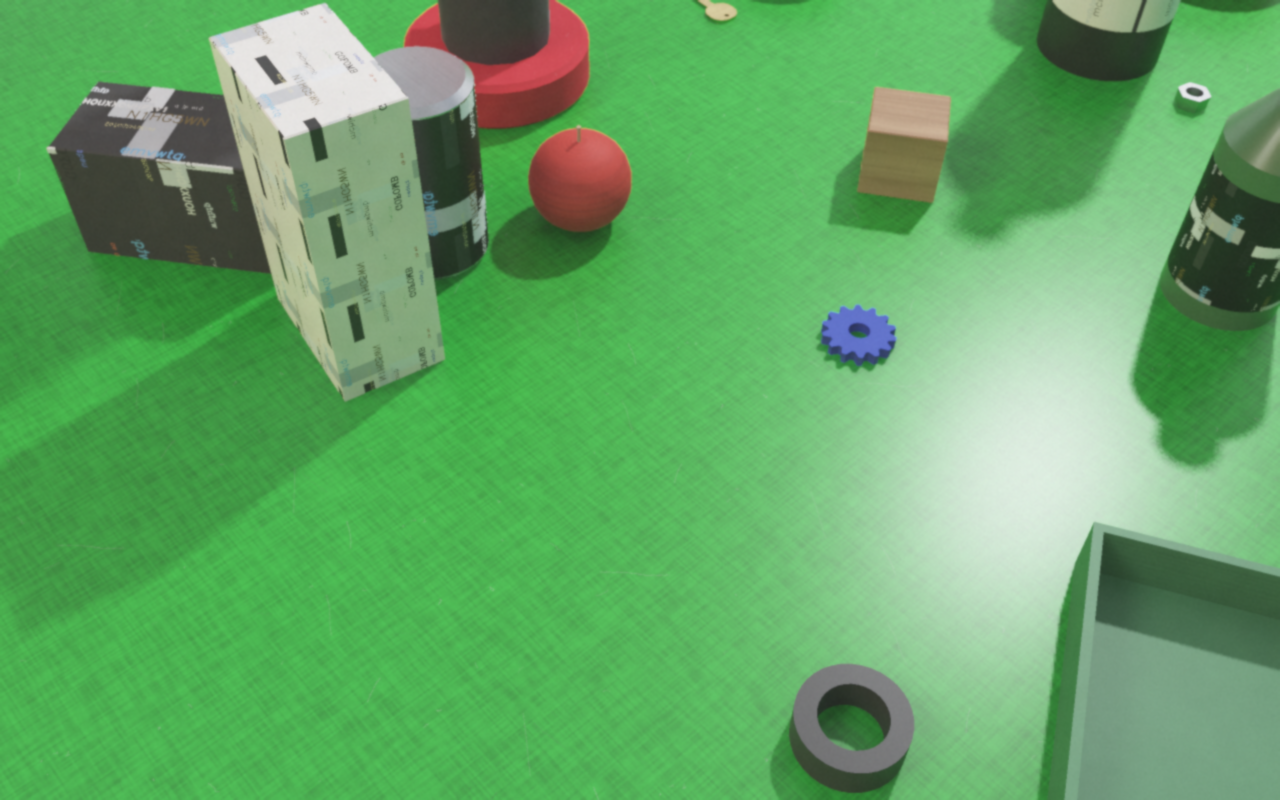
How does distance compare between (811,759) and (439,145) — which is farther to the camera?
(439,145)

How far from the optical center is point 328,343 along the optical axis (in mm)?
668

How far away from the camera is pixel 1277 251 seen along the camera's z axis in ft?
2.288

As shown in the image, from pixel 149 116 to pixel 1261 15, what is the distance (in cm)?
80.4

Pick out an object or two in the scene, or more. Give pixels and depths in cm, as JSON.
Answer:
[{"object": "nut", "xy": [1192, 98], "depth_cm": 88.1}]

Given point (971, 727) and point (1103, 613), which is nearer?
point (971, 727)

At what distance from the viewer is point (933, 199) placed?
2.671 feet

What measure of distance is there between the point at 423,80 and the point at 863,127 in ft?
1.067

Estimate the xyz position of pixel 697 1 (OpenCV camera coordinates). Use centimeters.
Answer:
(4.4, -30.3, 97.2)

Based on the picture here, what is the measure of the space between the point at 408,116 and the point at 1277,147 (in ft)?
1.457

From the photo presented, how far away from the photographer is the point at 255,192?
67.5 cm

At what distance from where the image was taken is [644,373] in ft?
2.338

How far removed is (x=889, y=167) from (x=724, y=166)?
0.354 ft

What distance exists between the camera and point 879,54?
0.930m

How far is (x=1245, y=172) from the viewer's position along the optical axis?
0.676 meters

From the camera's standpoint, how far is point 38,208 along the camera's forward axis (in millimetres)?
799

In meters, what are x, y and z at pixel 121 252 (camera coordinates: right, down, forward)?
(-0.312, -0.089, 0.768)

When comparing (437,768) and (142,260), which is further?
(142,260)
